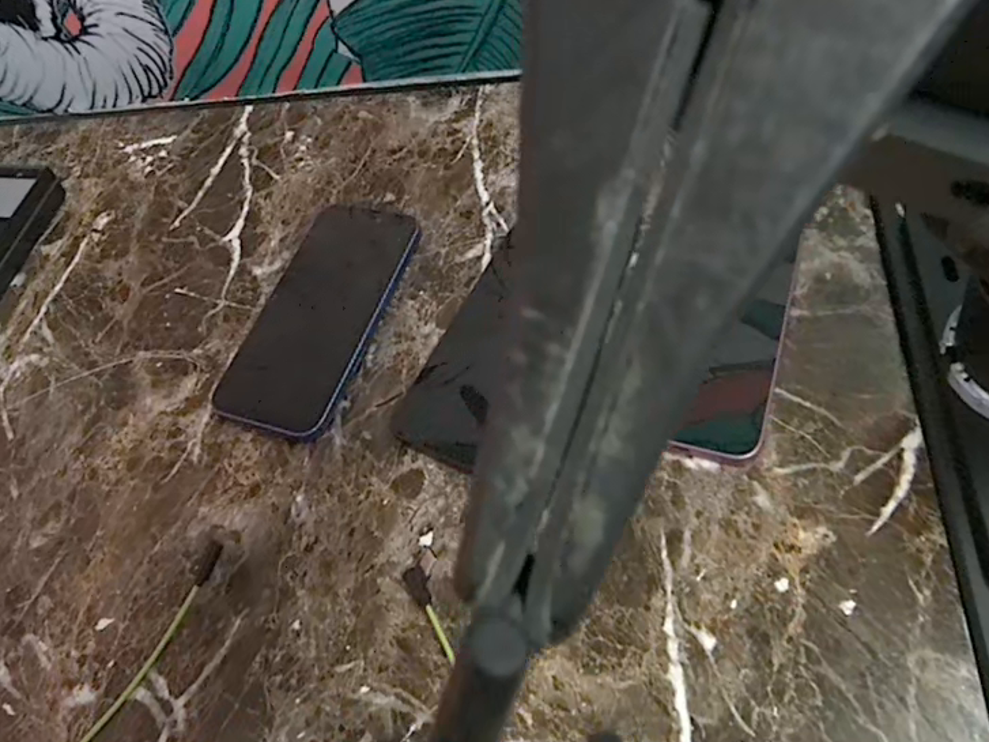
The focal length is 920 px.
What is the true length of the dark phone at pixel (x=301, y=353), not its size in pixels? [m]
0.146
